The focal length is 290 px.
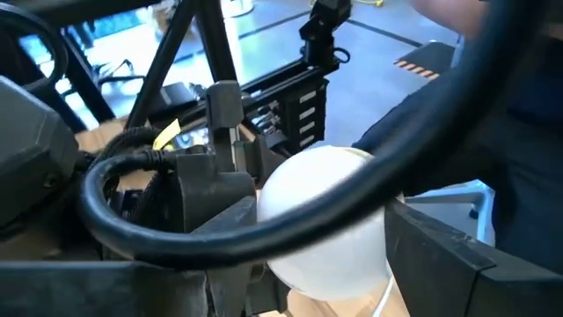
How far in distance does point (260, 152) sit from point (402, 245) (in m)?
0.10

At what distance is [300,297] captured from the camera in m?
0.30

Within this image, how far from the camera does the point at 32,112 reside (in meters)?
0.10

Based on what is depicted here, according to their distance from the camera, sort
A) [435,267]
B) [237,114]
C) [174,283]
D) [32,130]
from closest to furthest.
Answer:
[174,283] → [435,267] → [32,130] → [237,114]

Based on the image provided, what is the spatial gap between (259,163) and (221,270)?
0.10 m

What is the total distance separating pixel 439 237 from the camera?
72 mm

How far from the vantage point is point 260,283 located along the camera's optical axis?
13.7cm

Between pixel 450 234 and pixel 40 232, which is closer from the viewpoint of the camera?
pixel 450 234

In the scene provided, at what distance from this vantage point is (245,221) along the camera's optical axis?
0.09 m

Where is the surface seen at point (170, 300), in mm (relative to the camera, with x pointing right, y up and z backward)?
(-19, -23, -47)

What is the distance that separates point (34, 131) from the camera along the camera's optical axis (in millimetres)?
97

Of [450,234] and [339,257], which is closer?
[450,234]

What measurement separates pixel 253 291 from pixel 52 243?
0.298 ft

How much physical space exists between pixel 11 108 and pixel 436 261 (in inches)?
5.37

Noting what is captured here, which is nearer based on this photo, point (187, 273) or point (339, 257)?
point (187, 273)

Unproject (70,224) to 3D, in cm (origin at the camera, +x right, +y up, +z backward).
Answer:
(-9.3, -2.8, -12.3)

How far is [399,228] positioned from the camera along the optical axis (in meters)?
0.09

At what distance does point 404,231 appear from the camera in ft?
0.28

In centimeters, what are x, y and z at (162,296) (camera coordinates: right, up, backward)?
(-1.9, -2.1, -4.4)

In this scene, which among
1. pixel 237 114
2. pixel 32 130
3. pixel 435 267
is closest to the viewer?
pixel 435 267

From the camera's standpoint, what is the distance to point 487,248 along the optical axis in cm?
6.6
